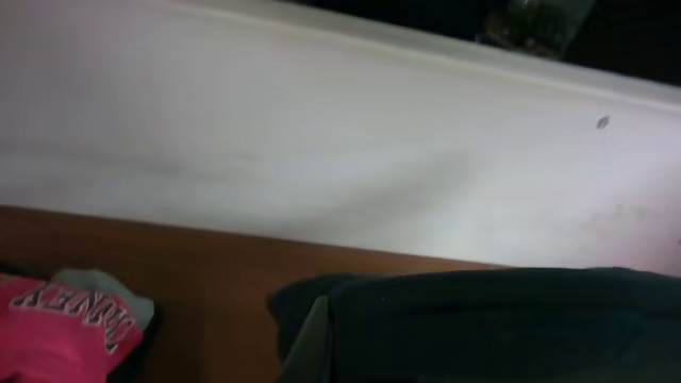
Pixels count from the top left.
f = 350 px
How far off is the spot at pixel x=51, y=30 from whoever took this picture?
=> 41.7 cm
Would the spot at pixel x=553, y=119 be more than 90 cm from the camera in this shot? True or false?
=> False
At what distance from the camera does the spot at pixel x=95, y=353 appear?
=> 32.9 cm
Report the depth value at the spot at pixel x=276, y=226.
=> 62.9 cm
